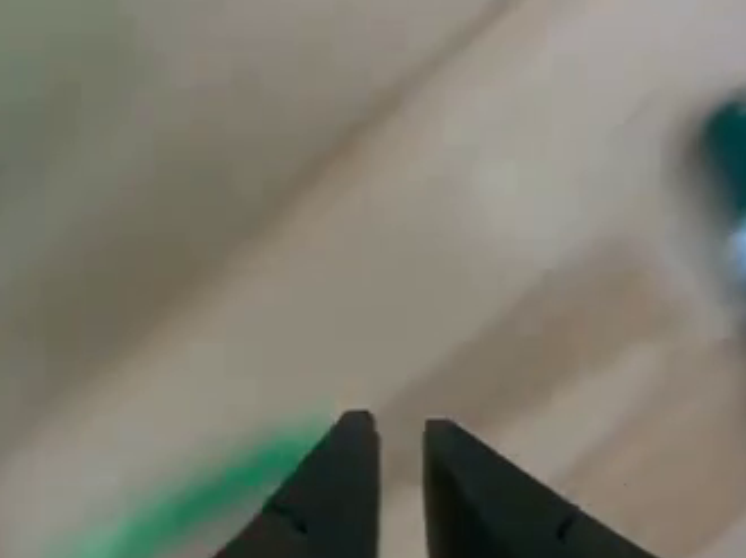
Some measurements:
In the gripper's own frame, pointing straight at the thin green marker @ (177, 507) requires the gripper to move down.
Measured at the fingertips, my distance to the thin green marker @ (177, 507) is 0.094 m.
